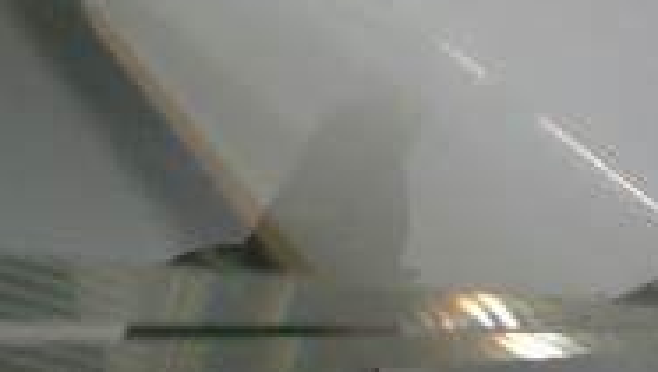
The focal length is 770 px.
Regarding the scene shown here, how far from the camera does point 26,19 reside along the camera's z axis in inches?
10.29

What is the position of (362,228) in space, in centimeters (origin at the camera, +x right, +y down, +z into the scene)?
(0.9, 1.0, 19.1)

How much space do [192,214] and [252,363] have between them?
0.427 feet

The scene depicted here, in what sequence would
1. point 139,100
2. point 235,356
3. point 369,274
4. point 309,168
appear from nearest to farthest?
point 235,356 → point 369,274 → point 309,168 → point 139,100

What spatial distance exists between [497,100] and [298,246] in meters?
0.07

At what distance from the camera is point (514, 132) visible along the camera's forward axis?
204mm

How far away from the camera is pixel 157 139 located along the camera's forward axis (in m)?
0.22

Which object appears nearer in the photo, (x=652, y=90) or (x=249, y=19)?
(x=652, y=90)

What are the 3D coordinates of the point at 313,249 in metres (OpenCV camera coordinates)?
(-0.003, 0.015, 0.189)

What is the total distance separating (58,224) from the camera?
204 millimetres

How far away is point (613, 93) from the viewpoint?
20.9 centimetres

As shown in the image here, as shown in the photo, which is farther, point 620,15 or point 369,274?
point 620,15

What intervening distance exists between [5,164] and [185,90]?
0.05 meters

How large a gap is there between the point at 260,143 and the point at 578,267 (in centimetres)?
9.0

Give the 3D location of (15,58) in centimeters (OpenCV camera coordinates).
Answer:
(-9.3, -3.9, 24.8)

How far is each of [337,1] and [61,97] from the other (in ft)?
0.28

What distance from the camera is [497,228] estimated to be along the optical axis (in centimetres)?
18.5

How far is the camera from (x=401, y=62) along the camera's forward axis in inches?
8.98

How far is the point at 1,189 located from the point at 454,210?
0.12 metres

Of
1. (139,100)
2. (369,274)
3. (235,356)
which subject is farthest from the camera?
(139,100)

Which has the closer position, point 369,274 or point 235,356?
point 235,356

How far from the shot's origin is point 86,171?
0.703 ft

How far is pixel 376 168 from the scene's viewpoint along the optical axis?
202 mm
